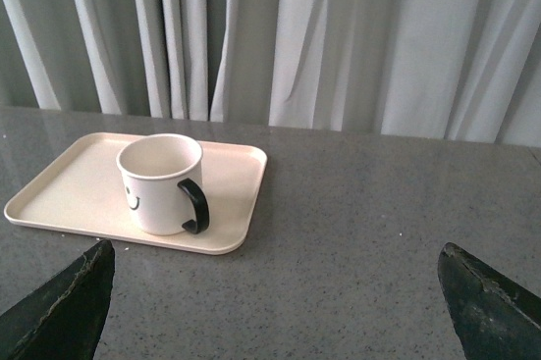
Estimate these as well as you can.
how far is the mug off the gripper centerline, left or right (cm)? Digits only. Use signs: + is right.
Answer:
-11.5
